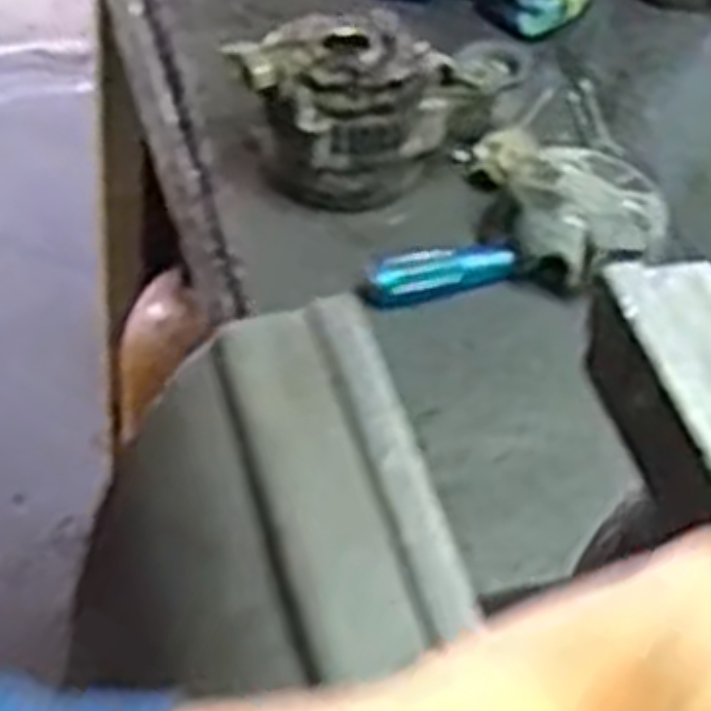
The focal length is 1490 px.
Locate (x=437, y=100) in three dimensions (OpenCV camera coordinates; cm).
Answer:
(5.3, -16.6, 100.3)

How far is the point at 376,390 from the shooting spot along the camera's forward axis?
49.0cm

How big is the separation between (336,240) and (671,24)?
0.372 meters

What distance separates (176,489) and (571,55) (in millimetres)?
754

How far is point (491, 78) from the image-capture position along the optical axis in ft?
3.542

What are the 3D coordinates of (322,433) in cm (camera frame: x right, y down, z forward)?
(-1.1, 2.5, 47.4)

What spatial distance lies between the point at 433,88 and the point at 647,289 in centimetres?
48.4

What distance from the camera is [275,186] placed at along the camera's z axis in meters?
1.012

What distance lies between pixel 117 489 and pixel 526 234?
0.493 metres

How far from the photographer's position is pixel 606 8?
1.211 metres

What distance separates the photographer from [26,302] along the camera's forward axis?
7.150 ft

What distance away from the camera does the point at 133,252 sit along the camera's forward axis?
1.509m

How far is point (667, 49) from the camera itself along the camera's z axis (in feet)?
3.872

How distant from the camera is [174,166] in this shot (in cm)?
110.3

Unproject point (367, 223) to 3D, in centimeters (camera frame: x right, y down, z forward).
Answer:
(0.8, -8.8, 102.0)

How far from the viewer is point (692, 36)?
1.203 metres

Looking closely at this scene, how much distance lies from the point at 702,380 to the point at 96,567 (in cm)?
21.5
